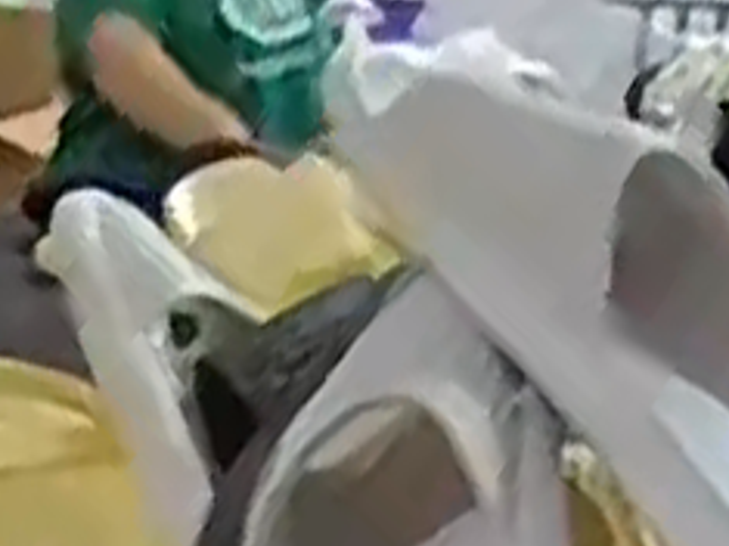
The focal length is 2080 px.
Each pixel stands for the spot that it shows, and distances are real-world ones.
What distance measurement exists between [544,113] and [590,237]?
0.04m

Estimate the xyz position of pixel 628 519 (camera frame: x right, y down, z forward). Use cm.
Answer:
(8.0, 7.5, 63.0)

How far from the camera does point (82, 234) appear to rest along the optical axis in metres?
0.83

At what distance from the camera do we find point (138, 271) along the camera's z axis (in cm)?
82.4

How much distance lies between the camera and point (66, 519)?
860 mm

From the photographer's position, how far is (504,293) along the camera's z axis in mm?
645

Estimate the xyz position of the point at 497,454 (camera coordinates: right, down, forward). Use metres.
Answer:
(0.039, 0.054, 0.615)

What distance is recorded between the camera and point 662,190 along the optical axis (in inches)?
25.47

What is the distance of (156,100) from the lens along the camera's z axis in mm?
1864

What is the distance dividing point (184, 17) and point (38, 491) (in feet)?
4.23

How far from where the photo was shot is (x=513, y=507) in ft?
1.99

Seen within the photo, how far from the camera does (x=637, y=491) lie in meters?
0.63

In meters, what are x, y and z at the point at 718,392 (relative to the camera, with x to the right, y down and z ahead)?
(0.115, 0.039, 0.683)

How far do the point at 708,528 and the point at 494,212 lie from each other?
117 millimetres

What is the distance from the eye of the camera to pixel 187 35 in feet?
7.03
